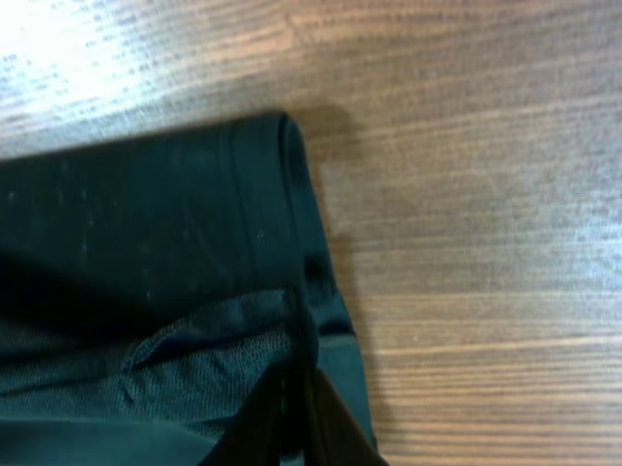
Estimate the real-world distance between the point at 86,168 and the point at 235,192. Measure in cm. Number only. 5.7
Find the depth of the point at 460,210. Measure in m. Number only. 0.146
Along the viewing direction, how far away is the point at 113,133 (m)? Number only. 0.147
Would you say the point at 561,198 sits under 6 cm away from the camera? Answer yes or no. No.
